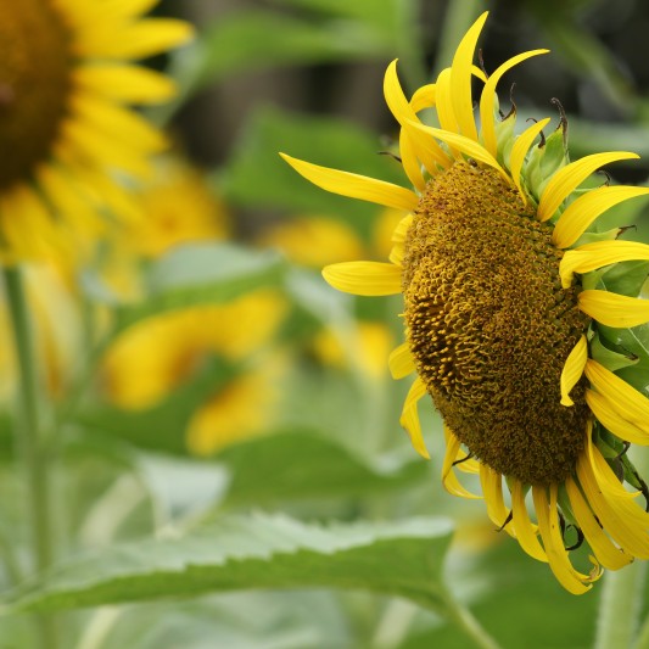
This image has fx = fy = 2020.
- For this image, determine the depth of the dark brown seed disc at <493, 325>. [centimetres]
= 82.7
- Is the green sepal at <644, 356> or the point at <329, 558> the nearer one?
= green sepal at <644, 356>
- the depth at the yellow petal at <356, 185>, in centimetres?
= 86.8
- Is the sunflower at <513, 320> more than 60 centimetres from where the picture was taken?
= yes
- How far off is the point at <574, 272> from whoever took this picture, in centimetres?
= 81.5
